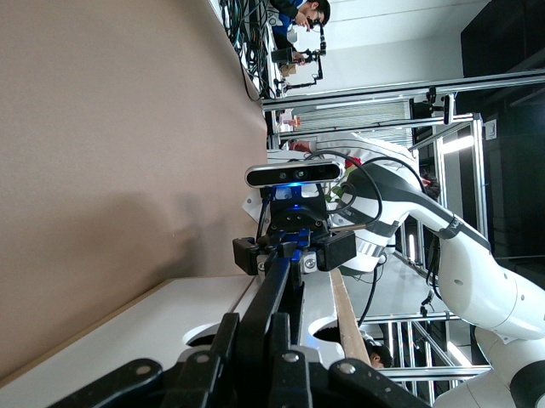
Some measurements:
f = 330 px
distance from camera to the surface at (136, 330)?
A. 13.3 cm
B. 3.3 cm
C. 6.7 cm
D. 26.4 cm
D
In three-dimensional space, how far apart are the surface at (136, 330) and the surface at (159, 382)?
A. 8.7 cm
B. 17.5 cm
B
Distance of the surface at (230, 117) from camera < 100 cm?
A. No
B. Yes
B
